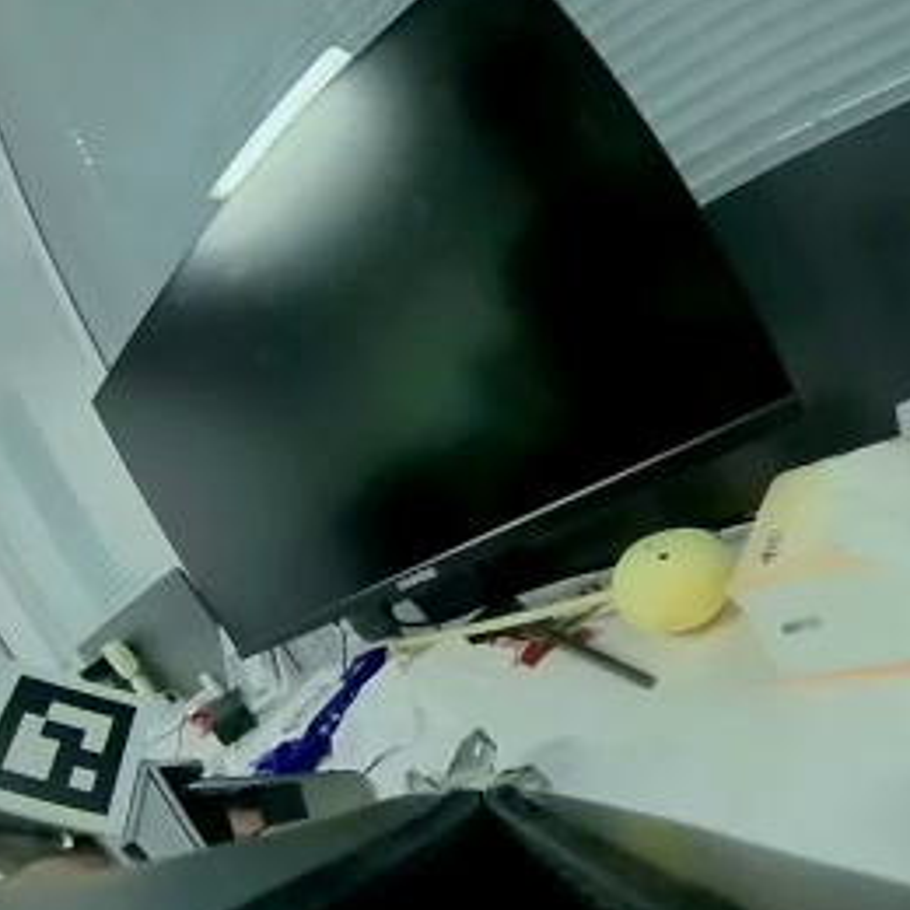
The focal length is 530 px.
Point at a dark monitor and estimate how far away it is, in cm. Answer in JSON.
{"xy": [435, 309], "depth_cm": 33.6}
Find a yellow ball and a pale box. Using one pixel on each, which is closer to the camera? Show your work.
Yellow ball: at (673, 579), depth ≈ 33.2 cm
Pale box: at (852, 565), depth ≈ 20.3 cm
Comparison: 20.3 < 33.2
Closer: pale box
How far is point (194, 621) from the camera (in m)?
0.869
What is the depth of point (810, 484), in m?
0.273
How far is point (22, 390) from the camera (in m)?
0.975
